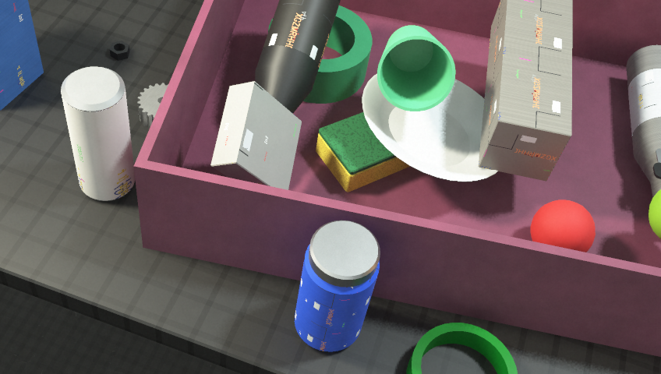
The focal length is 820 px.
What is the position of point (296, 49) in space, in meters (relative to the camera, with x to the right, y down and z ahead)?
(-0.033, -0.135, 0.800)

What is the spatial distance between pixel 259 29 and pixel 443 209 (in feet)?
1.036

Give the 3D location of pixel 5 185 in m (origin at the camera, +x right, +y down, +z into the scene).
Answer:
(-0.312, -0.001, 0.784)

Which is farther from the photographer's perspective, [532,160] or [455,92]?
[455,92]

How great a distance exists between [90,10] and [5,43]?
0.166 metres

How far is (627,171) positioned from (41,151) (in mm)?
616

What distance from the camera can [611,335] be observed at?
740 mm

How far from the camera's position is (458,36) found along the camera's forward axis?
0.993 meters

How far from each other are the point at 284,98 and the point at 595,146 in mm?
357

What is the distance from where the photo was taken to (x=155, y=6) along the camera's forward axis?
966 millimetres

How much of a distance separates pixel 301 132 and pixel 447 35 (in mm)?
247

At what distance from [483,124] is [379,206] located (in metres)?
0.135

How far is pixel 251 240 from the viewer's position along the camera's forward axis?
720mm

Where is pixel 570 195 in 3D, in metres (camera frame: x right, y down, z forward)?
(0.251, 0.009, 0.857)

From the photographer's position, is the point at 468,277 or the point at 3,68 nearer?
the point at 468,277

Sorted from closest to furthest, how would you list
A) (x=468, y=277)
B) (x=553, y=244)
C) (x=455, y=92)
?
(x=468, y=277)
(x=553, y=244)
(x=455, y=92)

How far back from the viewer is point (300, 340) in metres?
0.720

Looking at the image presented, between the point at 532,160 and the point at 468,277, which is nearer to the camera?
the point at 468,277

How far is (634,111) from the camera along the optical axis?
899 mm

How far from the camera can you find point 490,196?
33.20 inches

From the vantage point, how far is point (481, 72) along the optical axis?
95.8 cm

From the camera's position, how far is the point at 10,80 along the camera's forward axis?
83.3 cm

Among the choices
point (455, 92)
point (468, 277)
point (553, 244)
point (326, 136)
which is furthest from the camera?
point (455, 92)
